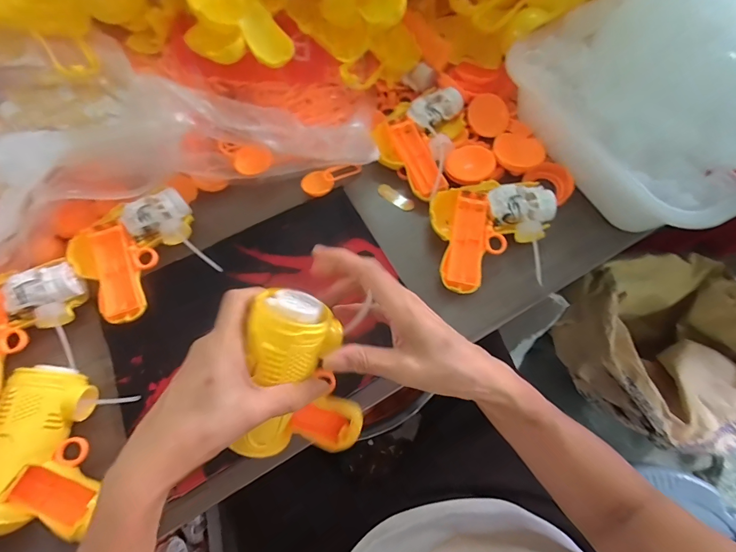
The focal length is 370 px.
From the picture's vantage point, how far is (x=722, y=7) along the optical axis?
36.1 centimetres

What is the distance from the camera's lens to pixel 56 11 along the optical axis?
0.411 metres

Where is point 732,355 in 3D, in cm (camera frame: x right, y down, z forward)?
(83.7, 18.3, 83.8)

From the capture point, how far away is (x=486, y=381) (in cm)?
26.2

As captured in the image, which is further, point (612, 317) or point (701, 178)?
point (612, 317)

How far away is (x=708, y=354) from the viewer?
0.806 m

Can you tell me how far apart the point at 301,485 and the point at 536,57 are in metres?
0.591

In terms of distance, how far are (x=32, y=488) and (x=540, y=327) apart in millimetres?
726

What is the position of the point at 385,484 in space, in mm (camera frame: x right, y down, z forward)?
(24, 281, 493)

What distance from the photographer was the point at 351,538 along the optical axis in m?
0.440

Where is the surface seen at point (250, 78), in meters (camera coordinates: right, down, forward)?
(-0.151, -0.255, 0.472)

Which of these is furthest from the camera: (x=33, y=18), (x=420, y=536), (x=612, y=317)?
(x=612, y=317)

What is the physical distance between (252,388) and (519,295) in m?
0.308

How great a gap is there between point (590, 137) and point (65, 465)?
589 millimetres

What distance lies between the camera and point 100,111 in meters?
0.415

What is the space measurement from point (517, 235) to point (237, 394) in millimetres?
333

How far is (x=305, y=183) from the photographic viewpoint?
0.452 m

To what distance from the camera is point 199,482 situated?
1.095 feet

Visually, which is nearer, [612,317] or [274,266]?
[274,266]

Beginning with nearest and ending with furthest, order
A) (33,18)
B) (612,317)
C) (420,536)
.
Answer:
(420,536) → (33,18) → (612,317)

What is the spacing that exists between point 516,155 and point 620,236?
6.44 inches

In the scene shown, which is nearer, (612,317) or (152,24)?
(152,24)

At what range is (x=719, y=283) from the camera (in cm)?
86.8
